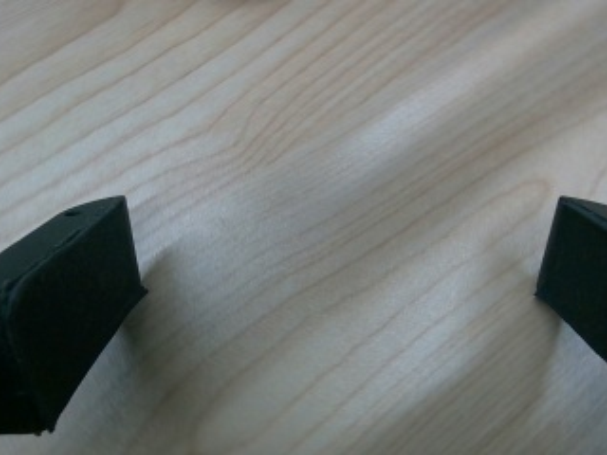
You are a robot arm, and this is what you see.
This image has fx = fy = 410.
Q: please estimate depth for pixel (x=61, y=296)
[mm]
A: 65
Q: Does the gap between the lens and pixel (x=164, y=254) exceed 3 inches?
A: Yes.
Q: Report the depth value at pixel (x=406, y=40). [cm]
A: 12.6
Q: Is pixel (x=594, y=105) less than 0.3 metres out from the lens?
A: Yes.
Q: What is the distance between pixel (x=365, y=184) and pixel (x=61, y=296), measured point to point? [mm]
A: 73
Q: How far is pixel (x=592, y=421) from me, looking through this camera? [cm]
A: 8.8
